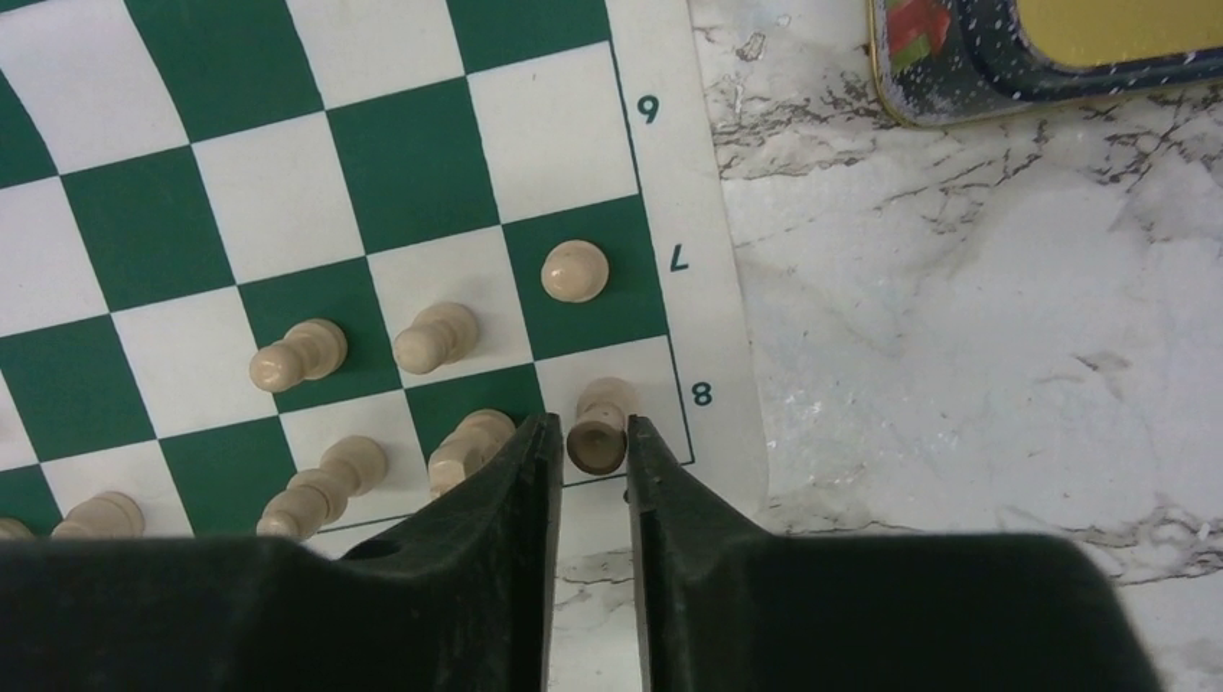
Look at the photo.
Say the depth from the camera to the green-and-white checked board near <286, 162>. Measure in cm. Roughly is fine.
Roughly 16 cm.
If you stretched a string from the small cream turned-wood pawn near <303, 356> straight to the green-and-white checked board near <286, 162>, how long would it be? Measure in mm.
Best guess: 51 mm.
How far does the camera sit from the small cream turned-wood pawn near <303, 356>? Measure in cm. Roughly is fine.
It's roughly 15 cm from the lens.
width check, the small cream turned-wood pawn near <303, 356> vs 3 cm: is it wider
No
